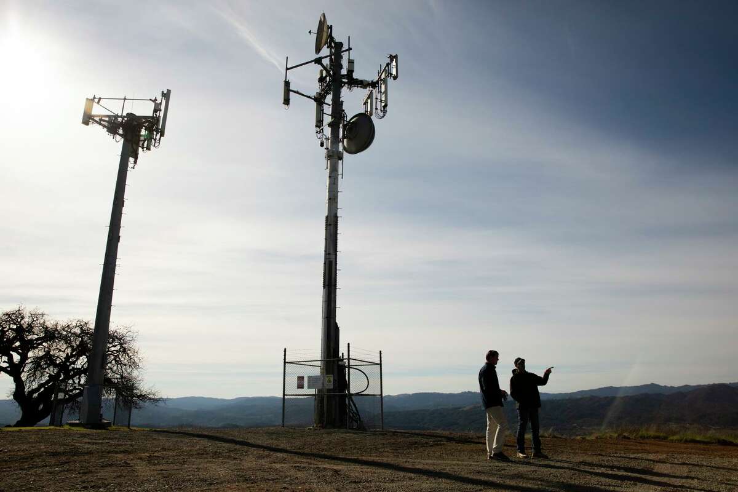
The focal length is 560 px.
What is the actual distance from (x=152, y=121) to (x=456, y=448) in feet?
62.1

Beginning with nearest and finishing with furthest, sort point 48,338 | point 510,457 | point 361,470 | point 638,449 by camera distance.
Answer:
point 361,470 < point 510,457 < point 638,449 < point 48,338

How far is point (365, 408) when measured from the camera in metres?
19.3

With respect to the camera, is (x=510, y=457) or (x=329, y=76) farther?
(x=329, y=76)

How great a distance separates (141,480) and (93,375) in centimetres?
1485

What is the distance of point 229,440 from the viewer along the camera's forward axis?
13.4m

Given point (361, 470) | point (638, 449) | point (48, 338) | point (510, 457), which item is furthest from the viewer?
point (48, 338)

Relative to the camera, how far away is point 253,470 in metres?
8.45

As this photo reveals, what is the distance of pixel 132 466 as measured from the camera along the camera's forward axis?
28.0 ft

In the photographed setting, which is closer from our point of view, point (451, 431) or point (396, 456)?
point (396, 456)

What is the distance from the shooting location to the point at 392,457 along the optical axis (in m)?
10.8

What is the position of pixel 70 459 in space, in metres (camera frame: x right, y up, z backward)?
(-4.76, -3.40, -8.94)

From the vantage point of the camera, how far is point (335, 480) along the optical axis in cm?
763

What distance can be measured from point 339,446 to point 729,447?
11293 millimetres

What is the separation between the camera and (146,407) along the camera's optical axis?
142 ft

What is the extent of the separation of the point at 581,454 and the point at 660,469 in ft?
7.76

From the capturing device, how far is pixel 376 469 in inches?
347

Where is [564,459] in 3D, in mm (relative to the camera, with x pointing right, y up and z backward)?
(3700, -4038, -10633)

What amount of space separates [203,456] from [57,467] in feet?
8.50

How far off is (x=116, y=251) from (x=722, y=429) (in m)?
24.0

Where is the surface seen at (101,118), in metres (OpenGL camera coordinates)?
(-11.44, 5.46, -24.02)

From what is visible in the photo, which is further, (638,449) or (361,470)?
(638,449)

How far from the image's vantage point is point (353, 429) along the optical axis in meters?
16.8
